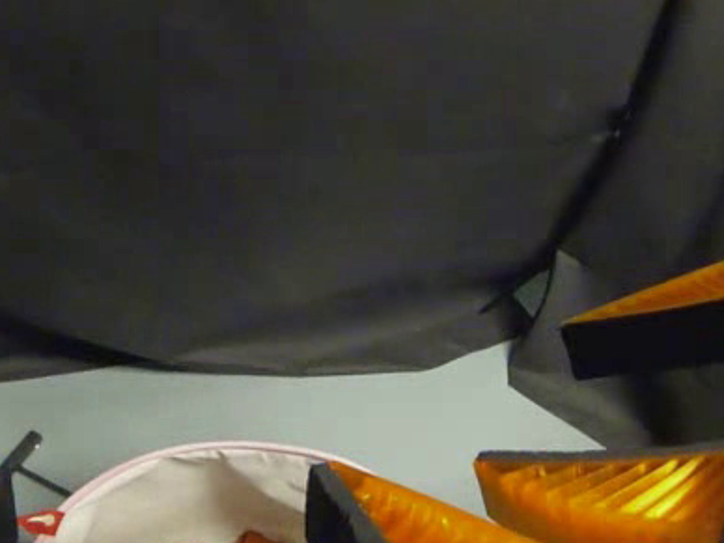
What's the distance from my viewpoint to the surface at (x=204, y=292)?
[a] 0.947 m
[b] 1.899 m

[a] 0.947 m

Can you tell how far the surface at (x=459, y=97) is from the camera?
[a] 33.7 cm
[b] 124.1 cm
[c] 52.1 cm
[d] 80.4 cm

[d] 80.4 cm

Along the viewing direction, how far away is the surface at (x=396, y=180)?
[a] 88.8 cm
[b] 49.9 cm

[a] 88.8 cm

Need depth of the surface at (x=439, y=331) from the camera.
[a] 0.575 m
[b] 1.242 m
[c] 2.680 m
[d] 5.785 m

[b] 1.242 m

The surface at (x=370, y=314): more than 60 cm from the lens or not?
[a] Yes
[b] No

[a] Yes

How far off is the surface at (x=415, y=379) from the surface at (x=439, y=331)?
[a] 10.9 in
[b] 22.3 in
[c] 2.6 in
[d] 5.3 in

[d] 5.3 in

